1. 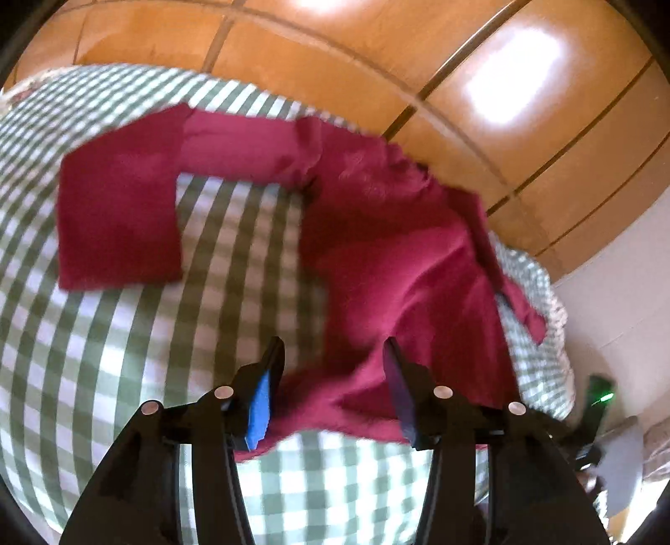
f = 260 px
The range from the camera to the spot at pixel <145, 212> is 0.146m.
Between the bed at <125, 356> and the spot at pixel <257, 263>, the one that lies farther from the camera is the spot at pixel <257, 263>.
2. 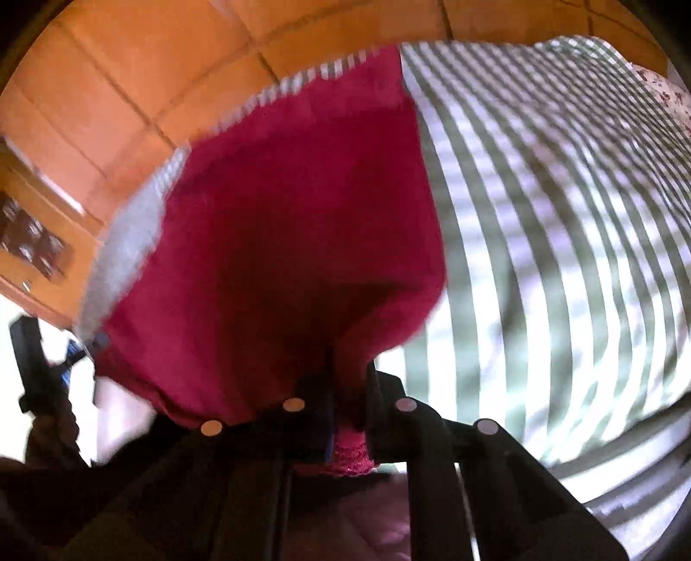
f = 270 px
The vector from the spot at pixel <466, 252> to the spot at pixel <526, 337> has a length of 0.068m.
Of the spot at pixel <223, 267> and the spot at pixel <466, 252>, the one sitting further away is the spot at pixel <223, 267>.
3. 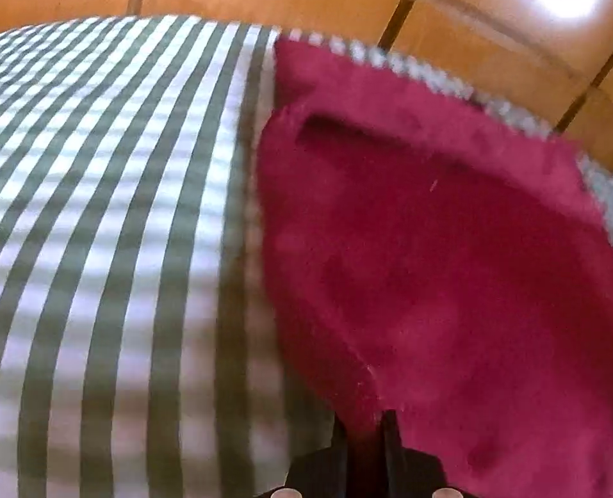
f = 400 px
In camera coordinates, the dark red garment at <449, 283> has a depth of 0.223m.
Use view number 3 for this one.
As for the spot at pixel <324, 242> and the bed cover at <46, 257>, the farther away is the spot at pixel <324, 242>.
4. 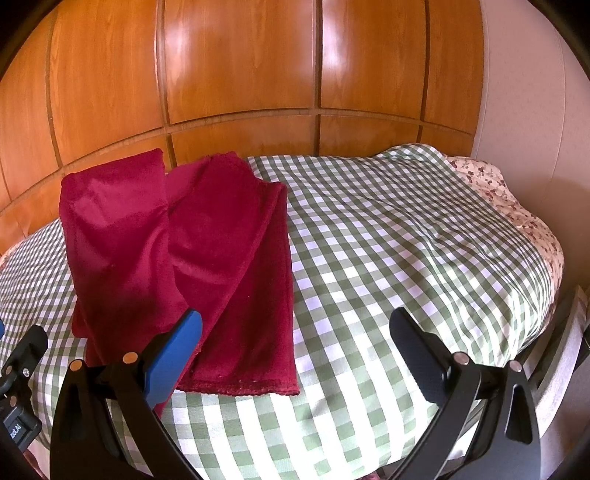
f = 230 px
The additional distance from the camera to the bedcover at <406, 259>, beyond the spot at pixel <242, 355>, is 0.097m.
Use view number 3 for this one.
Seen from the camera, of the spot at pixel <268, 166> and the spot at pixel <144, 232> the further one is the spot at pixel <268, 166>.
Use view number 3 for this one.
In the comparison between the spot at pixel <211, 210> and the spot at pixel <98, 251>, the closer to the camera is the spot at pixel <98, 251>.
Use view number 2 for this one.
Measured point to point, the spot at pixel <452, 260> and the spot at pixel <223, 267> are 0.165m apart.
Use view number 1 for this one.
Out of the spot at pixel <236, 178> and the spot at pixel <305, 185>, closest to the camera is the spot at pixel <236, 178>.
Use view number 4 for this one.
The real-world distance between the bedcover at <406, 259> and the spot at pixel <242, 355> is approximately 0.230m.
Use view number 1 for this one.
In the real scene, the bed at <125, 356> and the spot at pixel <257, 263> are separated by 0.116m, point to point.
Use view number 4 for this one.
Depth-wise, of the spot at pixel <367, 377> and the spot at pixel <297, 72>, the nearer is the spot at pixel <367, 377>.
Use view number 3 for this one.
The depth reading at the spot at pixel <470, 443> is 0.157m.
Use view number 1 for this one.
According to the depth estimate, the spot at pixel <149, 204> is 0.150m from the camera.
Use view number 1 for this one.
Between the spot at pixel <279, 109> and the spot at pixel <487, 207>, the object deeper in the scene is the spot at pixel <487, 207>.
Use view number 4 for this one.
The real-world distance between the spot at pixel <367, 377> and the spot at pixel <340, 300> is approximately 0.088m.
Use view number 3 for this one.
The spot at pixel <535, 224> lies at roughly 0.303m from the camera.
